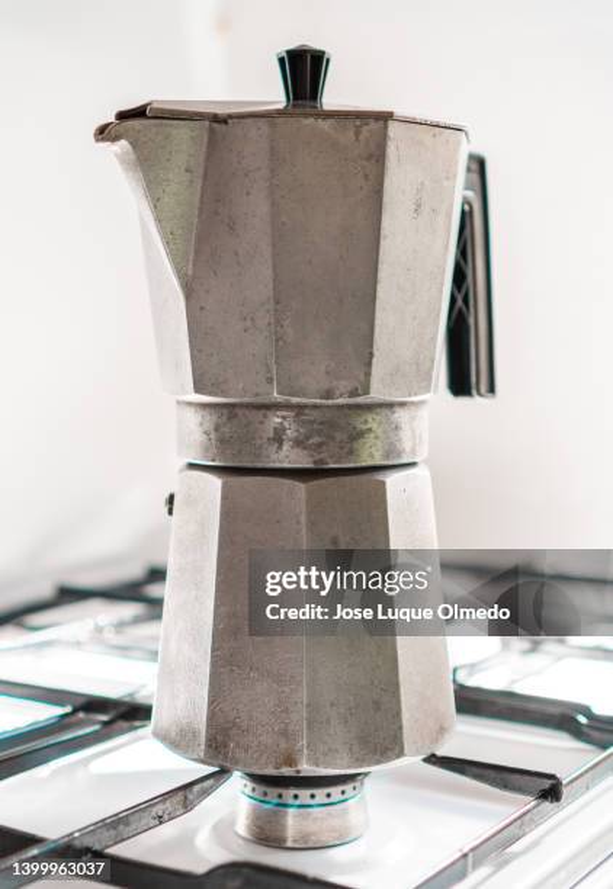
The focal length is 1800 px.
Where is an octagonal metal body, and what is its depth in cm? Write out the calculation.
Position in the image: (294, 673)
Edge pixels: (270, 472), (311, 772)
Span in the image = √((311 − 270)² + (772 − 472)²) = 303 px
Real span ≈ 10.2 cm
Distance = focal length × real span ÷ span in the image = 1800 × 10.2 ÷ 303 = 60.6 cm
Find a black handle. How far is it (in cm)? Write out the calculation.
Position in the image: (471, 294)
Edge pixels: (471, 392), (474, 154)
Span in the image = √((474 − 471)² + (392 − 154)²) = 238 px
Real span ≈ 9.5 cm
Distance = focal length × real span ÷ span in the image = 1800 × 9.5 ÷ 238 = 71.8 cm
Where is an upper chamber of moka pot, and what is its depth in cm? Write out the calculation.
Position in the image: (294, 241)
Edge pixels: (119, 114), (436, 346)
Span in the image = √((436 − 119)² + (346 − 114)²) = 393 px
Real span ≈ 13.1 cm
Distance = focal length × real span ÷ span in the image = 1800 × 13.1 ÷ 393 = 60.0 cm
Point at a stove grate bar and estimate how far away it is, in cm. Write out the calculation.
Position in the image: (503, 776)
Edge pixels: (424, 758), (562, 790)
Span in the image = √((562 − 424)² + (790 − 758)²) = 142 px
Real span ≈ 5.4 cm
Distance = focal length × real span ÷ span in the image = 1800 × 5.4 ÷ 142 = 68.5 cm
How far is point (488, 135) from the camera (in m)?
0.956
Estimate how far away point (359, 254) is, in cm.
59.9
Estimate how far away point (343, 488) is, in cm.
61.0
